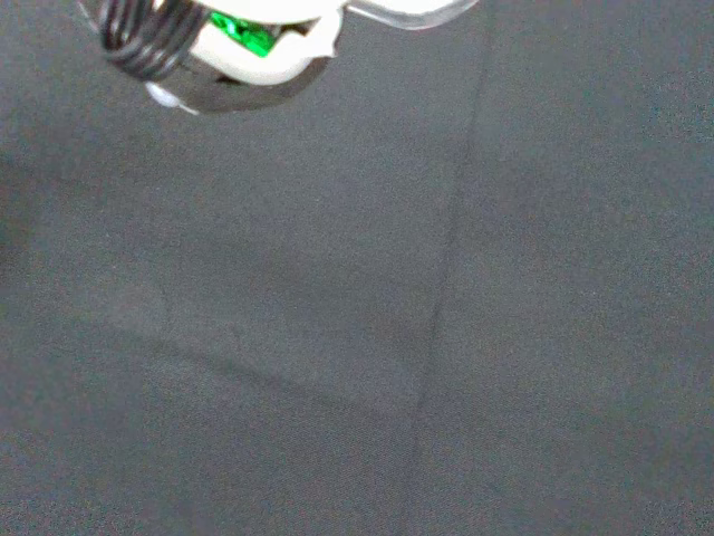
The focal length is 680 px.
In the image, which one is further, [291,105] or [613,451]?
[291,105]

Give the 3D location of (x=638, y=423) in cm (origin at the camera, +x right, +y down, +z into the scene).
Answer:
(13.5, 7.5, 33.3)

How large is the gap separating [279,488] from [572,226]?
210mm

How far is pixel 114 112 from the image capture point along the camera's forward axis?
335 mm

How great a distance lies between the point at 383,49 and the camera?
0.397 meters

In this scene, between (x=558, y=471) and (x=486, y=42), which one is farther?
(x=486, y=42)

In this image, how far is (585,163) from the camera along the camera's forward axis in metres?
0.397

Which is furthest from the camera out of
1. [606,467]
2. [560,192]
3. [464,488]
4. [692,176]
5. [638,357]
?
[692,176]

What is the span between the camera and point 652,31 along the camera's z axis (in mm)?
462

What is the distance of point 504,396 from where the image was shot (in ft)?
1.055

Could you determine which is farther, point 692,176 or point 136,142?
point 692,176

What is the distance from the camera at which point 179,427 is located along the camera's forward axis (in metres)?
0.280

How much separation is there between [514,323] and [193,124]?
0.189m

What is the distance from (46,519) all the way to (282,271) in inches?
5.44

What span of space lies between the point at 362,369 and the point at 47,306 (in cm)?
13.7

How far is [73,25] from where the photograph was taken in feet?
1.151

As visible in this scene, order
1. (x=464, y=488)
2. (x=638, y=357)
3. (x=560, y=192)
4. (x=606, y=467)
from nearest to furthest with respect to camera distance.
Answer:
(x=464, y=488) < (x=606, y=467) < (x=638, y=357) < (x=560, y=192)

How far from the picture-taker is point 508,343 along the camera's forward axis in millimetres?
334

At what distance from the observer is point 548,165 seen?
1.278ft

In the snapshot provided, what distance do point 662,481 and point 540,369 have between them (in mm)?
75

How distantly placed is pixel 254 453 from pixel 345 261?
10.0cm

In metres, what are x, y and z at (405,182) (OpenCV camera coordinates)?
(0.024, -0.046, 0.360)

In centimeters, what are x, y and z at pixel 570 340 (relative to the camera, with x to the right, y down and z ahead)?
(10.6, 3.6, 34.4)
